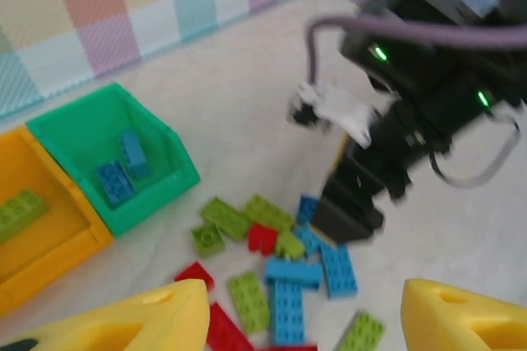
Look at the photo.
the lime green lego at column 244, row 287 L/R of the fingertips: left
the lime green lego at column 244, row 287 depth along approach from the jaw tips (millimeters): 246
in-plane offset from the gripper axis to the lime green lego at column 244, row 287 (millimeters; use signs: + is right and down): (-64, 243)
